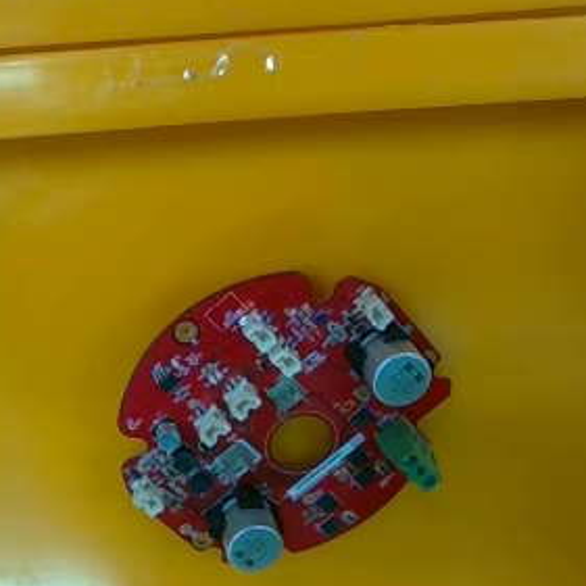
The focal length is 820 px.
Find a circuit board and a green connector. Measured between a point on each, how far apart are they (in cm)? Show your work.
Circuit board: at (211, 405), depth ≈ 22.5 cm
Green connector: at (405, 447), depth ≈ 23.3 cm
Offset across the image ≈ 5.7 cm
Depth offset = 23.3 − 22.5 = 0.8 cm
Total distance = √(offset across the image² + depth offset²) = √(5.7² + 0.8²) = 5.8 cm
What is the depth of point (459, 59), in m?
0.152
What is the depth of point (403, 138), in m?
0.218
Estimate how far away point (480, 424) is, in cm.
24.3
